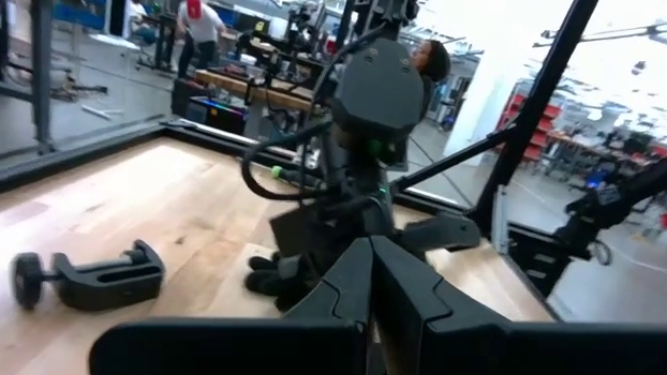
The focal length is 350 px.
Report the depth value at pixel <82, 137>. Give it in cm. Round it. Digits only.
265
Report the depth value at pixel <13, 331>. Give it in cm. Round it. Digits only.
25
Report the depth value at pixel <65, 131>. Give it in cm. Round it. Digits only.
269
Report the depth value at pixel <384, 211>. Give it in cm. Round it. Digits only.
26
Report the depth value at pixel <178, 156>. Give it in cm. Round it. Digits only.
66
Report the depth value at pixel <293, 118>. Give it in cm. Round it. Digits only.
233
